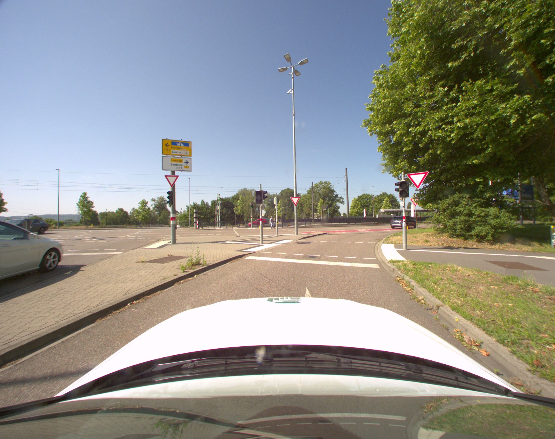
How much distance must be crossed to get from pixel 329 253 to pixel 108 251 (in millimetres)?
10024

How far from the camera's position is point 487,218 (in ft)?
35.6

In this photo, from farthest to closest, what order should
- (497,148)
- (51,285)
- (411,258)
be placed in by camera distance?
(497,148) > (411,258) > (51,285)

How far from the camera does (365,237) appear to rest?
15029 millimetres

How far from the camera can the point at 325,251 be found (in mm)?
9229

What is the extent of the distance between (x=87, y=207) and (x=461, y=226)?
204 feet

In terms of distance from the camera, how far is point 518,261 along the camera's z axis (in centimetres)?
677

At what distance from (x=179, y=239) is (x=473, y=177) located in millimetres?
18174

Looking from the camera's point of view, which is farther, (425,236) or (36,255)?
(425,236)

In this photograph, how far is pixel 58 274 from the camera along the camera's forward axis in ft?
18.6

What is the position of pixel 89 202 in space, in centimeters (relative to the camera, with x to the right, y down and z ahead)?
(-4273, -337, 4633)

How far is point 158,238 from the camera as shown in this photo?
1579 cm

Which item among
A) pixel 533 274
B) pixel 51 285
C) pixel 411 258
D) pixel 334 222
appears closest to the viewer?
pixel 51 285

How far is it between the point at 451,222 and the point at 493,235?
177cm

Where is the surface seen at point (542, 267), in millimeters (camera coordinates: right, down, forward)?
(7401, 1371, 5879)

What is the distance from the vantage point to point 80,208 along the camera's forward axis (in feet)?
149

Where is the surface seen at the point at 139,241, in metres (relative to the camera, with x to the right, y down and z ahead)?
(-9.31, 1.54, 13.65)

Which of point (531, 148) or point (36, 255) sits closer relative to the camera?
point (36, 255)

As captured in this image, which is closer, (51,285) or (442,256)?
(51,285)

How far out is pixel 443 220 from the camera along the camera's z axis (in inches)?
470

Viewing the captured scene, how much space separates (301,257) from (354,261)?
76.2 inches

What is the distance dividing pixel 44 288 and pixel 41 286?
0.25m

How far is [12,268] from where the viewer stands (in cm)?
475
